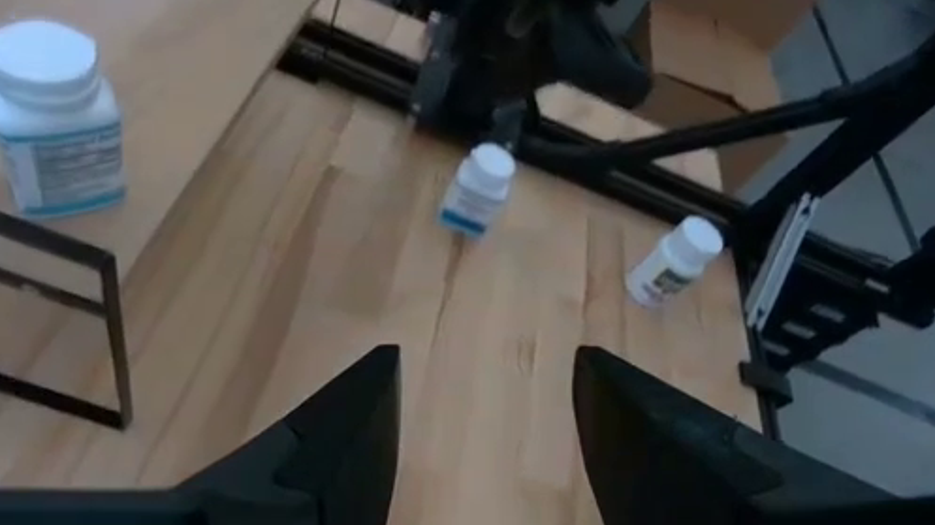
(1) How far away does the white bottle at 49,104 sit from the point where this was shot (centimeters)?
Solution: 24.7 cm
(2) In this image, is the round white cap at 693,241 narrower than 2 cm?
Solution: nope
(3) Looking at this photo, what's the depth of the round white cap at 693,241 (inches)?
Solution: 22.1 in
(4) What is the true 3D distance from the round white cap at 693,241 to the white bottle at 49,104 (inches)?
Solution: 19.9 in
